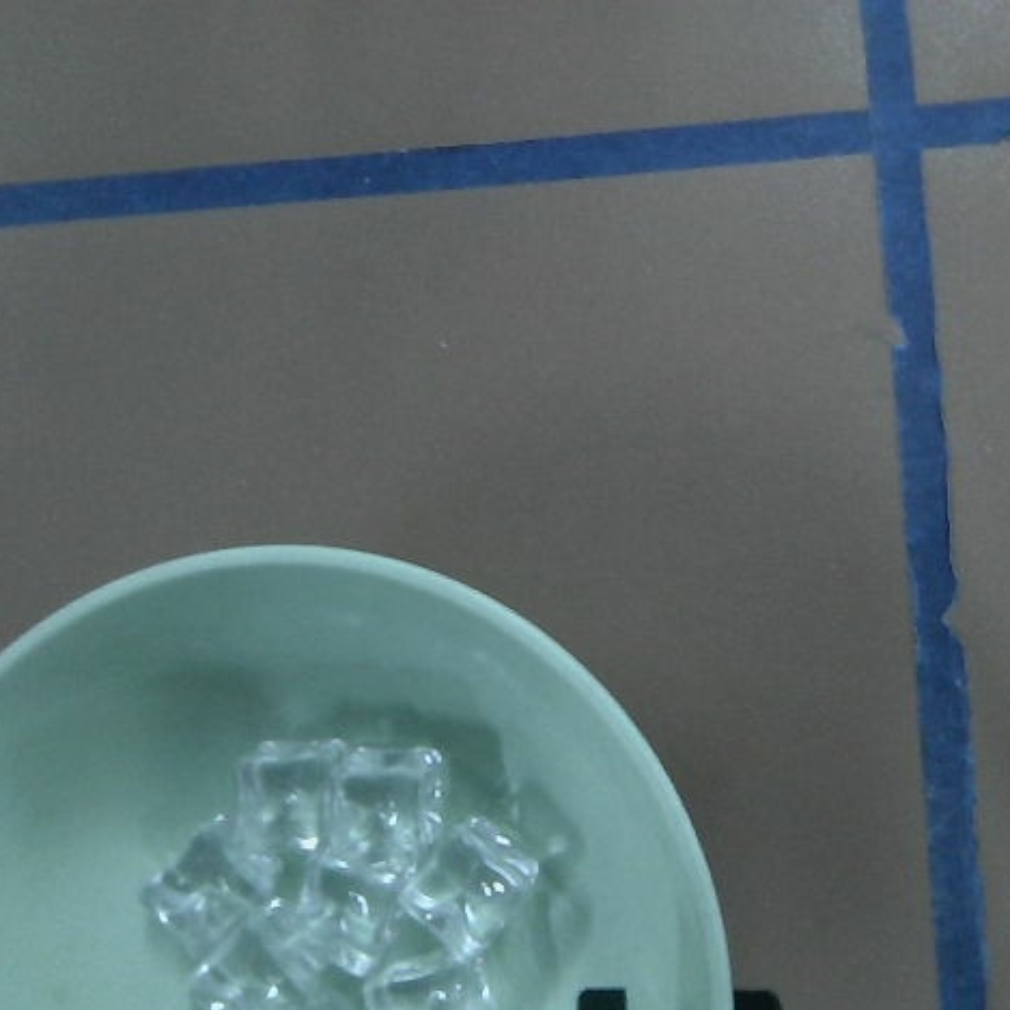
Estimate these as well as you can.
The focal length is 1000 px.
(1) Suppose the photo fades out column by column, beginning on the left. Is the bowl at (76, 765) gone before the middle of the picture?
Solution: yes
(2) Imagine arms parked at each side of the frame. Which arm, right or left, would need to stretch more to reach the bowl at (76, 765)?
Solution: right
